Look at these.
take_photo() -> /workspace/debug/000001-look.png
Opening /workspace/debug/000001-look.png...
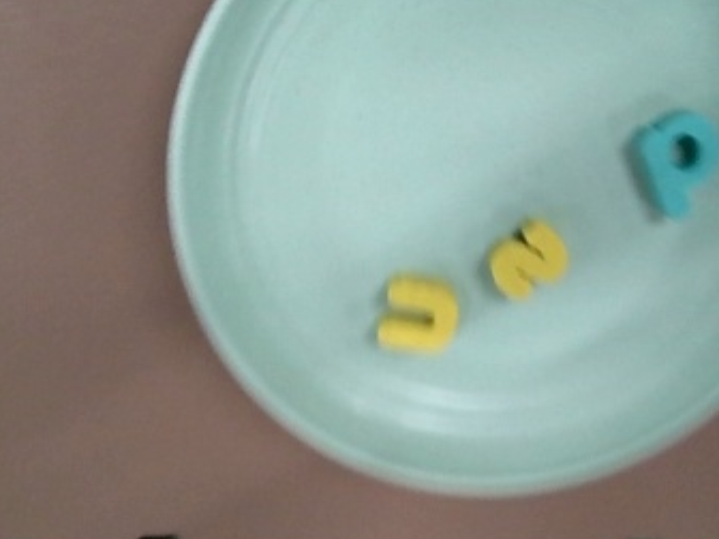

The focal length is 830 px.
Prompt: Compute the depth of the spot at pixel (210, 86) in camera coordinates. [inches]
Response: 8.9

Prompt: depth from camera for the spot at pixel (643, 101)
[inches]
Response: 9.8

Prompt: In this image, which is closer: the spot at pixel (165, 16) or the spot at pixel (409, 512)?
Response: spot at pixel (165, 16)

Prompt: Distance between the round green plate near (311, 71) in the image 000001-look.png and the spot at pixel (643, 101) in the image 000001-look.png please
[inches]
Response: 4.0

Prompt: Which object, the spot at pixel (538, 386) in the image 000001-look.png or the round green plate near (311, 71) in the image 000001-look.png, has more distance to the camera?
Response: spot at pixel (538, 386) in the image 000001-look.png

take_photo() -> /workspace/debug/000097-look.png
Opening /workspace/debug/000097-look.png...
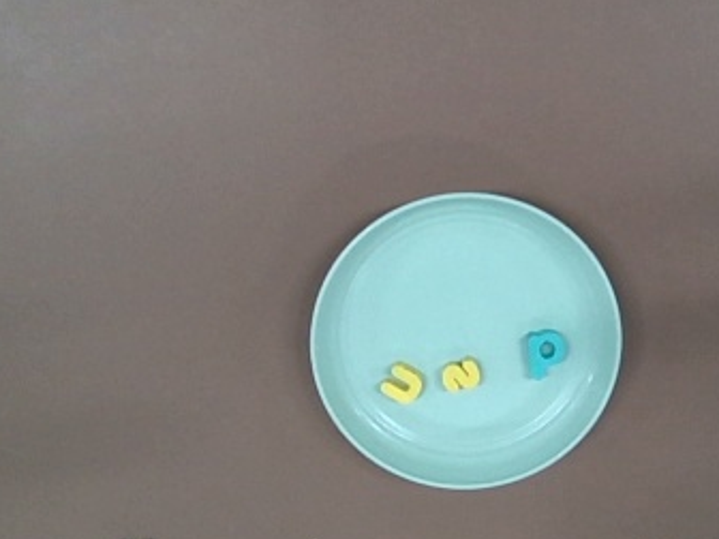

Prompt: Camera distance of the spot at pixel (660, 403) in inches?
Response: 21.5

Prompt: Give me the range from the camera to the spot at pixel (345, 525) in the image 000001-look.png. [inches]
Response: 12.1

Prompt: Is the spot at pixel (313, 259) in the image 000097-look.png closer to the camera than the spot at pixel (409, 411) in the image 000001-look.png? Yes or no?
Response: no

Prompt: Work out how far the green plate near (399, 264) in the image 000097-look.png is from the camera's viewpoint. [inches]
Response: 21.1

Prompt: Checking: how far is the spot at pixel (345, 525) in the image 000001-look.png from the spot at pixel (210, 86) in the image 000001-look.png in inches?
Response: 6.6

